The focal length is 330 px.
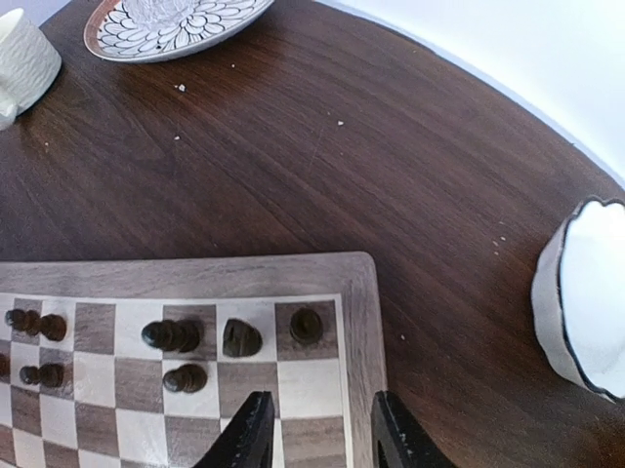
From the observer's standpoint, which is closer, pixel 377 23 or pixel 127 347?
pixel 127 347

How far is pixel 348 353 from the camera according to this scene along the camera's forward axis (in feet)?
0.515

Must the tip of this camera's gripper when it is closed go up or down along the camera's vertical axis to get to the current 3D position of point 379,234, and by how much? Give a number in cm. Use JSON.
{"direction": "up", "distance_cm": 5.3}

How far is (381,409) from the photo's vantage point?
82 mm

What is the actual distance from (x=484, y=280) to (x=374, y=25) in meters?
0.257

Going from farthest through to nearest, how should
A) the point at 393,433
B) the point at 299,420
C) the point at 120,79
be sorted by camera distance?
the point at 120,79
the point at 299,420
the point at 393,433

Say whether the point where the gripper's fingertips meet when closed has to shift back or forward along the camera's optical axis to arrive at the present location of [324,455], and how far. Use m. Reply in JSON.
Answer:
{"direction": "forward", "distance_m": 0.045}

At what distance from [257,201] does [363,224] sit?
70 mm

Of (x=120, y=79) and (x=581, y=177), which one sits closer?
(x=581, y=177)

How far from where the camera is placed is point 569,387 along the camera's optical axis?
170mm

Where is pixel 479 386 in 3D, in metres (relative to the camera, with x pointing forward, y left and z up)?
(0.173, -0.101, -0.096)

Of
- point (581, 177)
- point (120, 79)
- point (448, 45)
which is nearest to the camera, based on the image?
point (581, 177)

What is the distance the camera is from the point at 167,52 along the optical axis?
21.5cm

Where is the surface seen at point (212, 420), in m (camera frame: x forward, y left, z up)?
(0.142, 0.052, -0.095)

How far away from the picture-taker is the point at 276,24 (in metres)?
0.279

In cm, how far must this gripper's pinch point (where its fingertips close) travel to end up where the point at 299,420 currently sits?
6.5

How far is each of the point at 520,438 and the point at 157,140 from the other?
0.334 m

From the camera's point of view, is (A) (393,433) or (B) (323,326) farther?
(B) (323,326)

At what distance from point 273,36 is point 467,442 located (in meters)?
0.356

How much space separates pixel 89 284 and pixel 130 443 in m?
0.094

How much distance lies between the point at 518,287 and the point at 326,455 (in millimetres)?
162

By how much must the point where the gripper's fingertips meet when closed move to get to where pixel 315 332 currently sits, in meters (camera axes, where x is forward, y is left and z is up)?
(0.065, 0.002, 0.005)

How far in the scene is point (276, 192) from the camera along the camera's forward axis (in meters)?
0.214

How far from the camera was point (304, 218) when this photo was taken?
0.682 feet

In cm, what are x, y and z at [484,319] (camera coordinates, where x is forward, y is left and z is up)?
(18.8, -10.7, -5.6)

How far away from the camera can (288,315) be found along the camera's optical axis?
0.163 m

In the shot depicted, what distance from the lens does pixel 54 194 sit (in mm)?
210
